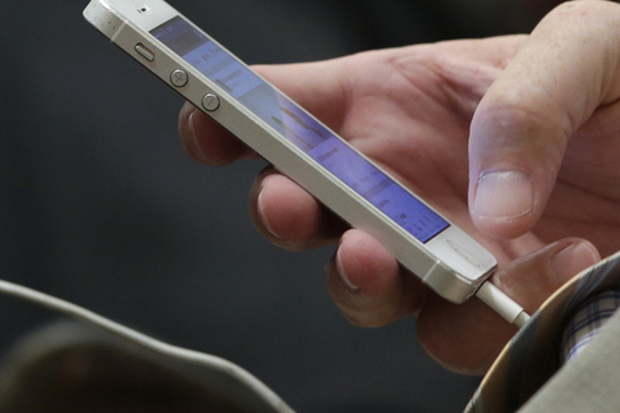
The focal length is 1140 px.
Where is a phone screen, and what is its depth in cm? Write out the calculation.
Position in the image: (299, 128)
Opposite edges: (164, 23), (437, 233)
Apparent size = √((437 − 164)² + (233 − 23)²) = 344 px
Actual size ≈ 8.4 cm
Depth = focal length × actual size ÷ apparent size = 1140 × 8.4 ÷ 344 = 27.8 cm
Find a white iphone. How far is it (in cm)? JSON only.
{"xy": [292, 137], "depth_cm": 27.5}
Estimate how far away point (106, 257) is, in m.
0.405
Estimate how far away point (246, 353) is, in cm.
39.7
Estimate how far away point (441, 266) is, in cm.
25.9
